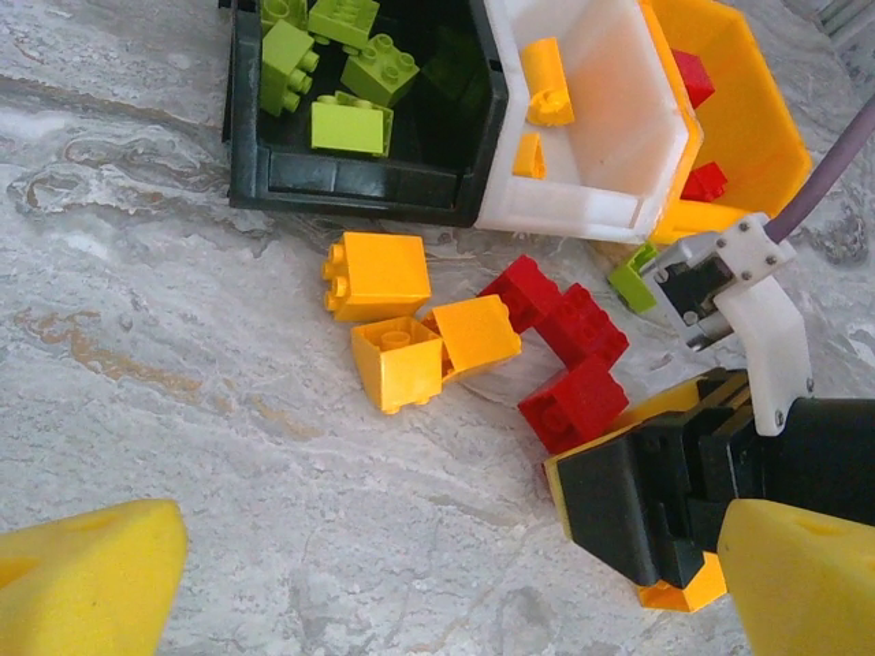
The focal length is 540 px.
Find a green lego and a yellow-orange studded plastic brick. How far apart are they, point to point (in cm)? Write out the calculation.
Green lego: pixel (380, 74), depth ≈ 29.9 cm
Yellow-orange studded plastic brick: pixel (375, 272), depth ≈ 24.1 cm
Difference in the image plane ≈ 11.7 cm
Depth difference = 29.9 - 24.1 = 5.8 cm
Straight-line distance = sqrt(difference in the image plane^2 + depth difference^2) = sqrt(11.7^2 + 5.8^2) = 13.1 cm
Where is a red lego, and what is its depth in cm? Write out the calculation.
Location: (529, 294)
Opposite edges: (503, 273), (543, 318)
Apparent size = sqrt((543 - 503)^2 + (318 - 273)^2) = 60 px
Real size ≈ 3.1 cm
Distance from the camera = focal length * real size / apparent size = 540 * 3.1 / 60 = 27.9 cm
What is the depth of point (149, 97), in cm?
26.0
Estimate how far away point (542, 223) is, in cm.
29.5
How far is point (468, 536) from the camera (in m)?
0.247
